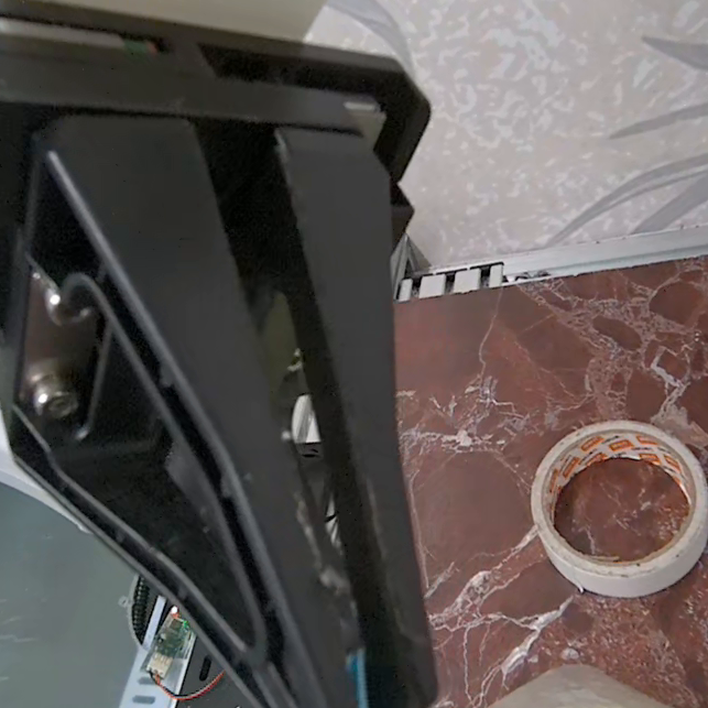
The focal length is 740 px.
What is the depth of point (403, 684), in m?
0.098
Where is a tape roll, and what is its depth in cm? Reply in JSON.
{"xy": [621, 578], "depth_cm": 39.1}
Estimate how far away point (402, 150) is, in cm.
15.2
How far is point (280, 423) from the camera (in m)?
0.097
